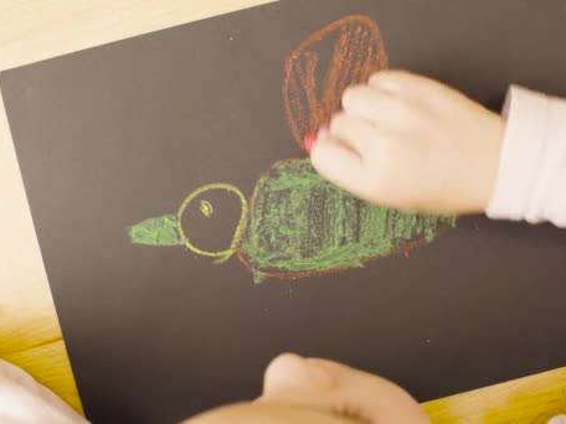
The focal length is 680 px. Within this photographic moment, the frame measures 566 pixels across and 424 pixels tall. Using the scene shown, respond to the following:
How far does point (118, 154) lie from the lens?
0.46m

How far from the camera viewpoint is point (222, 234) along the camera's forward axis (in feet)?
1.51

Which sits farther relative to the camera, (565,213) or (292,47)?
(292,47)

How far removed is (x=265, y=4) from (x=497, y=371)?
0.97 feet

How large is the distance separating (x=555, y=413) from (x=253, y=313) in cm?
22

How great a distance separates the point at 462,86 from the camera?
46 centimetres

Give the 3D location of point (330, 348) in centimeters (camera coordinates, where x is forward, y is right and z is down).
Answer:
(46, 3, 9)

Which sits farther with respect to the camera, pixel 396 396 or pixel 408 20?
pixel 408 20

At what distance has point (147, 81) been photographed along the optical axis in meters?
0.46

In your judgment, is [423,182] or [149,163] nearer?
[423,182]

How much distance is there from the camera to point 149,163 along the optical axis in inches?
18.1

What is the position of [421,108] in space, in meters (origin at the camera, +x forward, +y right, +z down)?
(0.40, 0.08, -0.06)

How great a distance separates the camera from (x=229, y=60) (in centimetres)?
46

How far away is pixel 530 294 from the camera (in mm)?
461

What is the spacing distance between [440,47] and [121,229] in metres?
0.25

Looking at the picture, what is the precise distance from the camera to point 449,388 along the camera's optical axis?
1.52 feet

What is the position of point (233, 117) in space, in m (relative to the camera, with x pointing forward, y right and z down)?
(0.46, -0.03, -0.06)

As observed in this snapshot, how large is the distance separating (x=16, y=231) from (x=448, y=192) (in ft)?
0.94

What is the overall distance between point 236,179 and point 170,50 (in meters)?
0.10

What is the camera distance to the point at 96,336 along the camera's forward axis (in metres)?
0.46

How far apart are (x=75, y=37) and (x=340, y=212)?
0.71ft
